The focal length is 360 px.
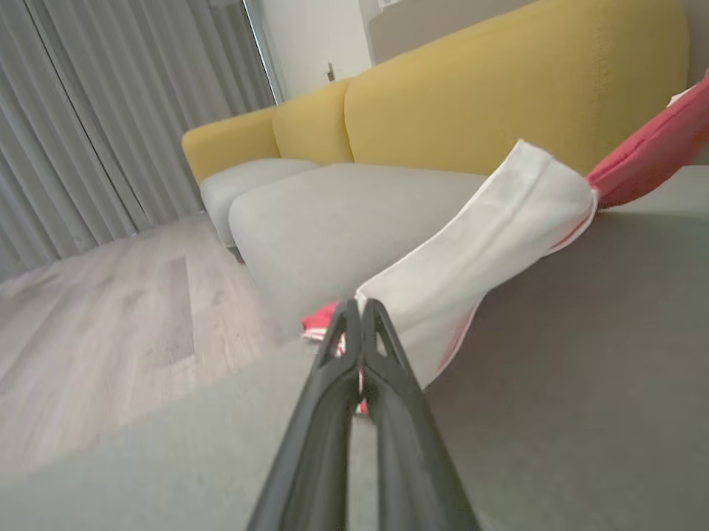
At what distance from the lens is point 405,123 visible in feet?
3.80

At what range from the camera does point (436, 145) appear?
105.4 cm

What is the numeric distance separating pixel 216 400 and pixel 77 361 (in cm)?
129.1

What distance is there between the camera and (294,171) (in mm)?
1663

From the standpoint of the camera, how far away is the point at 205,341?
1.15m

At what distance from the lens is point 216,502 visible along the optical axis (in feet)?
0.71

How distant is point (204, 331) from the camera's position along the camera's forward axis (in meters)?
1.21

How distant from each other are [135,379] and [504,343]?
3.703 ft

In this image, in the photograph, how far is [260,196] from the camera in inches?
47.43

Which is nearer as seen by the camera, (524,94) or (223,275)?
(524,94)

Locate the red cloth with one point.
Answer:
[669, 140]

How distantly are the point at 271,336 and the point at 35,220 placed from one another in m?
2.95

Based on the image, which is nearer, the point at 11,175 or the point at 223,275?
the point at 223,275

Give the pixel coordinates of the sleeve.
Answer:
(492,243)

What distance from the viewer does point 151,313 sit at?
1468 mm

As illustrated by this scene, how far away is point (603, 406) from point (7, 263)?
12.862 ft

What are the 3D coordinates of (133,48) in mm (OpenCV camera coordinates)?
(-1721, -1696, 2814)

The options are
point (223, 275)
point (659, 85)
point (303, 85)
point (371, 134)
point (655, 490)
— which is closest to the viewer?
point (655, 490)

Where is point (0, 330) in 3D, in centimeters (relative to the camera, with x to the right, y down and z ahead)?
(-179.4, 32.9, 175.4)
